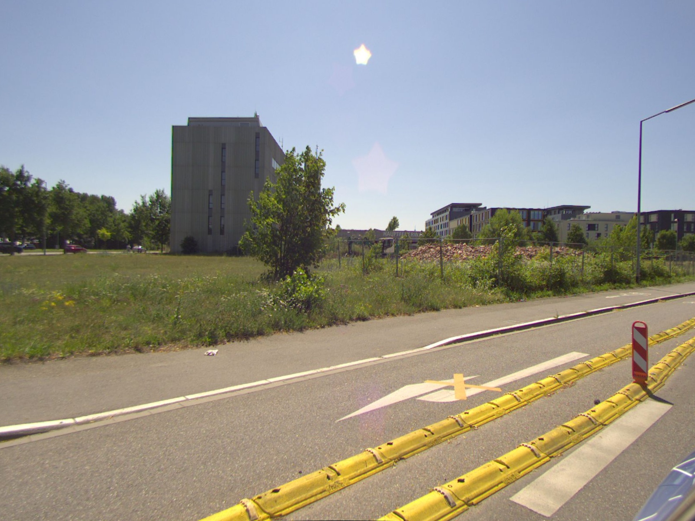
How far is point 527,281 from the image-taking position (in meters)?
15.4

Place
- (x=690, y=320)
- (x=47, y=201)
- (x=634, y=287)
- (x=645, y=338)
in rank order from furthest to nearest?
(x=47, y=201)
(x=634, y=287)
(x=690, y=320)
(x=645, y=338)

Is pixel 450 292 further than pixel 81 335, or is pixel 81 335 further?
pixel 450 292

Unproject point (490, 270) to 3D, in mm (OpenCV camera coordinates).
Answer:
(4992, 327, 15178)

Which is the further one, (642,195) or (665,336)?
(642,195)

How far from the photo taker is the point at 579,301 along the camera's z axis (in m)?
13.7

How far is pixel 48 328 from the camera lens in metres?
6.67

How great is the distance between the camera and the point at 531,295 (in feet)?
47.8

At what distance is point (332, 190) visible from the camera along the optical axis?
56.2 ft

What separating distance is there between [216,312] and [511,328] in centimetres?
586

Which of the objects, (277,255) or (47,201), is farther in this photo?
(47,201)

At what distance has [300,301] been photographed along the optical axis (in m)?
8.95

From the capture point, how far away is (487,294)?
1289 centimetres

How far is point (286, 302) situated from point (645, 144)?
22.3 meters

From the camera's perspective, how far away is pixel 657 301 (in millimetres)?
15958

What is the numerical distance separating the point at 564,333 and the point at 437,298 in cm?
339

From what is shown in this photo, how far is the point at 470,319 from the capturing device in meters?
9.60

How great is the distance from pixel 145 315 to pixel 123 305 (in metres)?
1.91

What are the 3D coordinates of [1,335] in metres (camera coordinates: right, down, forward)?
(-4.90, 1.02, 6.04)

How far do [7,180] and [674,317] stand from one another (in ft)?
205

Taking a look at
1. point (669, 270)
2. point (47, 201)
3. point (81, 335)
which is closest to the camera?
point (81, 335)

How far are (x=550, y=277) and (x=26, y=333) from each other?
636 inches

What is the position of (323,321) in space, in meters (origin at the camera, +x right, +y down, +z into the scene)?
(-0.48, 1.16, 8.51)
